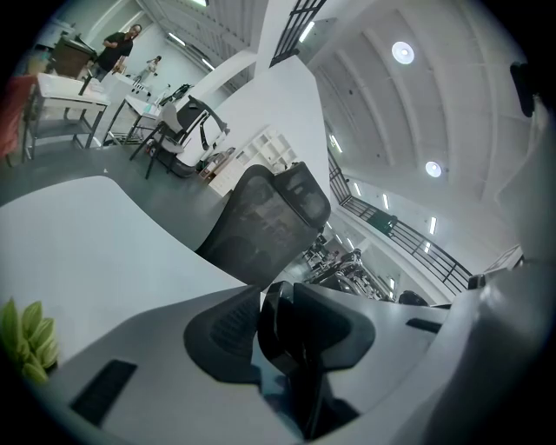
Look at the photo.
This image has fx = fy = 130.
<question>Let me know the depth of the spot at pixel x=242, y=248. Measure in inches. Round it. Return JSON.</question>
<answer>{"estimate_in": 22}</answer>
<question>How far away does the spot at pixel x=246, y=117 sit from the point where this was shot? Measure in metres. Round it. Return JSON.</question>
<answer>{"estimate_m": 2.66}</answer>
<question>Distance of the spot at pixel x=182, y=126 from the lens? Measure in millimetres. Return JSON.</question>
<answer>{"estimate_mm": 1422}</answer>
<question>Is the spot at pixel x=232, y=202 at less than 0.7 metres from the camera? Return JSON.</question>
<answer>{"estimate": true}</answer>
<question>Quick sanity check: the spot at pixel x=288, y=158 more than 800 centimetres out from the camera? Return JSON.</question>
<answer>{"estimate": false}</answer>
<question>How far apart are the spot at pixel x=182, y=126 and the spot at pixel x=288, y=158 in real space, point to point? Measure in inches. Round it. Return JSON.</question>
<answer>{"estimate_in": 98}</answer>
